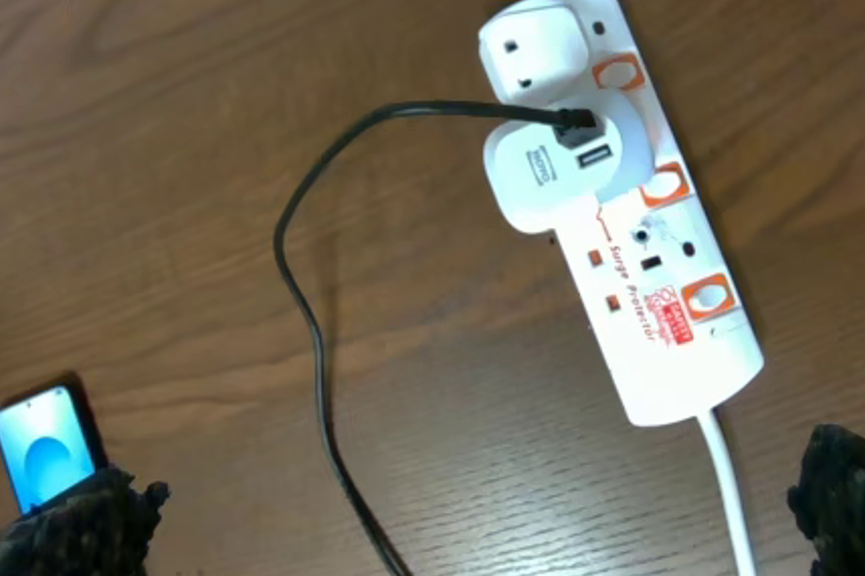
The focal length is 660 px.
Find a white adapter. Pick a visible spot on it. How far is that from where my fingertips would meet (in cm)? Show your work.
Where the fingertips would meet: at (442, 506), depth ~ 9.5 cm
White adapter: at (605, 190), depth ~ 27.2 cm
Forward = object depth - fingertip depth = 27.2 - 9.5 = 17.7 cm
Right of the fingertips ~ 6.7 cm
Down from the fingertips ~ -6.6 cm
Straight-line distance = sqrt(forward**2 + right**2 + down**2) = sqrt(17.7**2 + 6.7**2 + (-6.6)**2) = 20.0 cm
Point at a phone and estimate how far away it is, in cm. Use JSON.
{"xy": [49, 437], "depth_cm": 42.1}
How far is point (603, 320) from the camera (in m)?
0.30
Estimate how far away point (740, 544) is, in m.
0.31
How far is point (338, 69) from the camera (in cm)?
36.4
